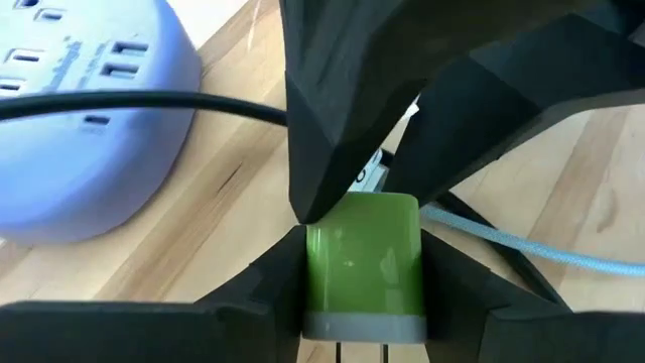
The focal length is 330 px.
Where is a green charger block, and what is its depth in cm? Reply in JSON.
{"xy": [364, 241], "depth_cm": 8.7}
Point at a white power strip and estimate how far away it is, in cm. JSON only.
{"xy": [86, 160], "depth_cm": 10.7}
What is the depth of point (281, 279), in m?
0.067
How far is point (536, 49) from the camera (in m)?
0.083
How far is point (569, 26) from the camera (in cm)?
7.8
